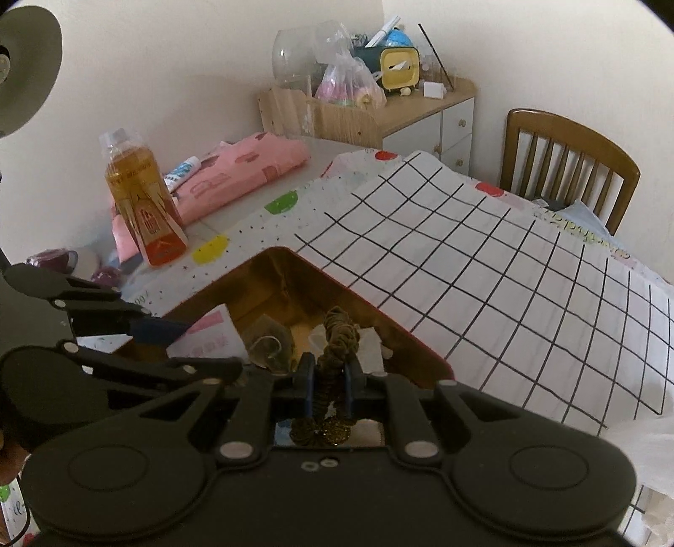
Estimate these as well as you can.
Input: Judge whether the spot at pixel [480, 89] lies more than 60 cm away from the camera. Answer yes or no.
Output: yes
Input: What's the depth of the amber bottle in this frame? Roughly is fine.
Output: 30 cm
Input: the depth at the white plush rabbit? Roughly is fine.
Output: no white plush rabbit in view
Input: what depth is the brown scrunchie at
Roughly is fine.
Output: 14 cm
